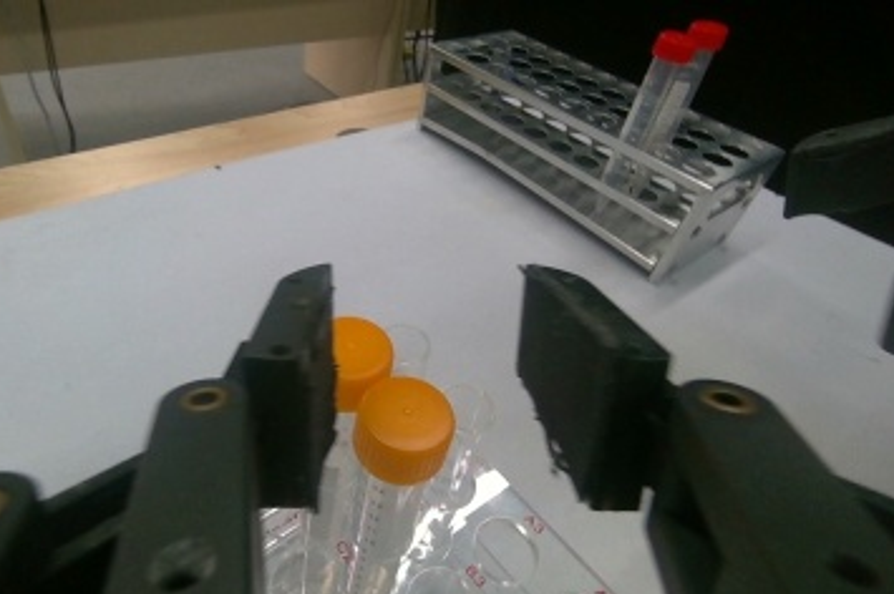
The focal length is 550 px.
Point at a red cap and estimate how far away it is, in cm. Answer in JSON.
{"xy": [673, 46], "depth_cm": 30.2}
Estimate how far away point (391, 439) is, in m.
0.108
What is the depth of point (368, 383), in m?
0.121
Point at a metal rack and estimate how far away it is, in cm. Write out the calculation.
Location: (499, 109)
Edge pixels: (426, 86), (737, 223)
Apparent span = sqrt((737 - 426)**2 + (223 - 86)**2) = 340 px
Actual span ~ 25.4 cm
Depth = focal length * actual span / apparent span = 550 * 25.4 / 340 = 41.1 cm
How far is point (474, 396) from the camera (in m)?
0.273
